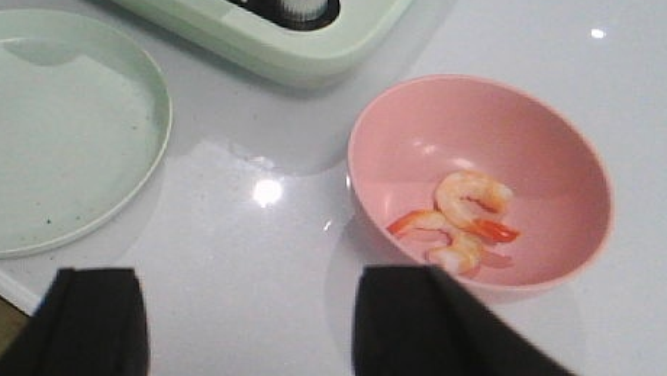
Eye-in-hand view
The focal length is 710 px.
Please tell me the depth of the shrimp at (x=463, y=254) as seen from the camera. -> 38.6 cm
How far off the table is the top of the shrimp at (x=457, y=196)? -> 2.6 cm
